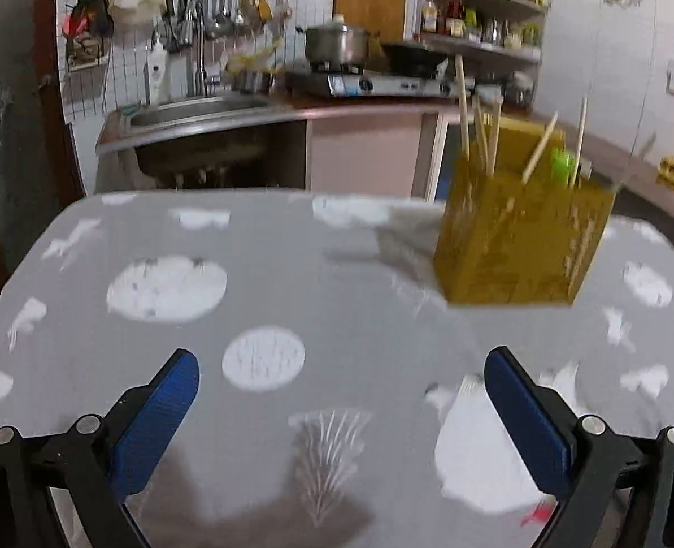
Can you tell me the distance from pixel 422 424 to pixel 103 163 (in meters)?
1.491

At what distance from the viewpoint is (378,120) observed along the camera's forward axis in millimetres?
1153

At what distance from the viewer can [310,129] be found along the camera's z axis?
993 mm

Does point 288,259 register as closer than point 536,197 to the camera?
No

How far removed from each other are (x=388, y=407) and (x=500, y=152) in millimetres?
252

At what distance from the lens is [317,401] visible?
224 millimetres

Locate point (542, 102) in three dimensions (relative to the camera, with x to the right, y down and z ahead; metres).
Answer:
(1.177, -0.959, 1.564)

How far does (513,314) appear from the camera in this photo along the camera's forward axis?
302mm

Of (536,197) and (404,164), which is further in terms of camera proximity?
(404,164)

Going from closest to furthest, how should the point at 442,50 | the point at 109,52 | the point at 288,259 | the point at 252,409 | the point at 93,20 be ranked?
the point at 252,409
the point at 288,259
the point at 93,20
the point at 109,52
the point at 442,50

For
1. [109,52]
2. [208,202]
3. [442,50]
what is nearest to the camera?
[208,202]

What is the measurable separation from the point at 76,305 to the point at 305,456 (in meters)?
0.247

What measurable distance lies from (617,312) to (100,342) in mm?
515

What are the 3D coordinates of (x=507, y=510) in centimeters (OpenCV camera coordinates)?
(10.3, 14.6, 15.8)

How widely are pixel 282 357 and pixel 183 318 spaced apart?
0.092 meters

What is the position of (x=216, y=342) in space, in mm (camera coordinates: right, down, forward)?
(-93, 53, 256)

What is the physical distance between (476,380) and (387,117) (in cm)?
113.5

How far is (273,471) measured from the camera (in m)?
0.180

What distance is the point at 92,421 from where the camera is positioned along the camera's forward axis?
0.208 ft

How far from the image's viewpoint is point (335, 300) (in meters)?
0.305

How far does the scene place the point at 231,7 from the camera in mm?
1034

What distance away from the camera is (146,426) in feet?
0.241

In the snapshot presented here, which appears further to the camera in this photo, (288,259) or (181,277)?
(288,259)
